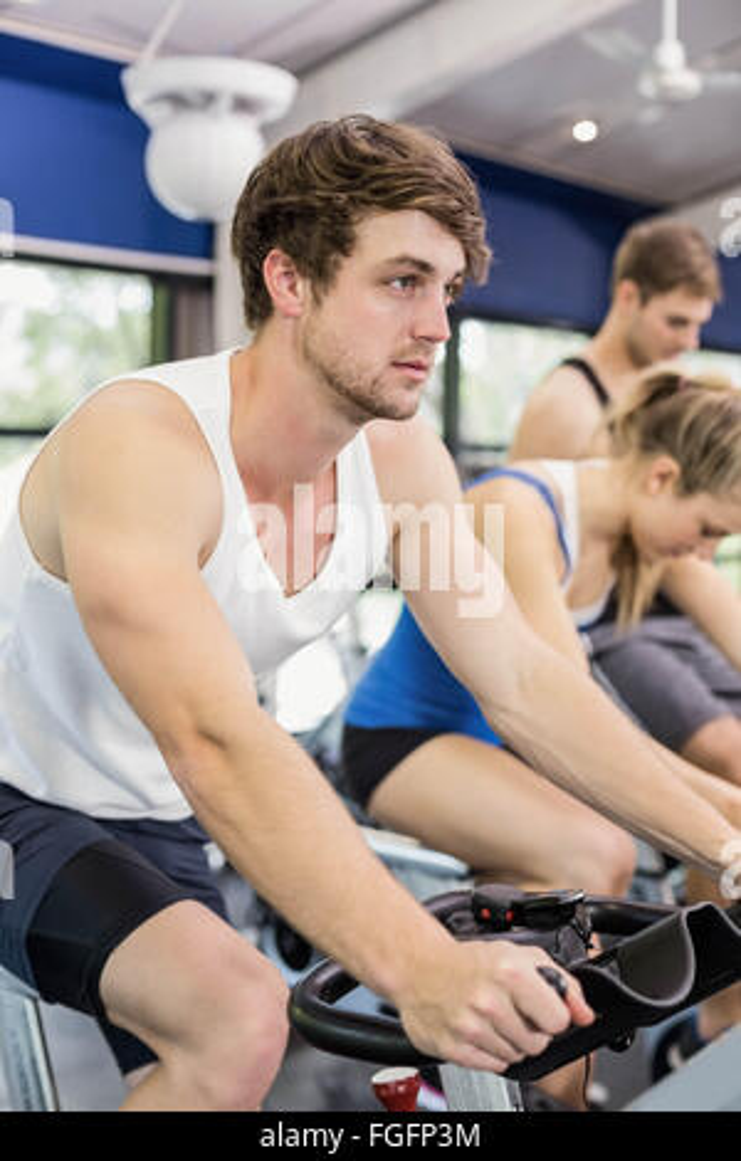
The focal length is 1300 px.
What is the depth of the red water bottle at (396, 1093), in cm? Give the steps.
Edges: (370, 1081), (422, 1081)
True size ≈ 4.7 cm
Size in the image = 422 - 370 = 52 px
Depth = focal length × true size / size in the image = 1300 × 4.7 / 52 = 117.5 cm
